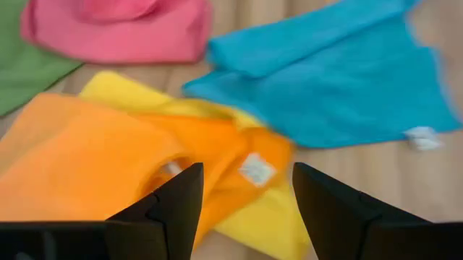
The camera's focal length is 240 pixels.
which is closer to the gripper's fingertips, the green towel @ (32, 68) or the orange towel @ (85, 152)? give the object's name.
orange towel
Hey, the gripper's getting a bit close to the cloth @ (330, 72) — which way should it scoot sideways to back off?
left
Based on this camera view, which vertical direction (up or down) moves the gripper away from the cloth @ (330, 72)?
down
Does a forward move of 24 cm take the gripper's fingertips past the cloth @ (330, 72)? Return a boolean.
True
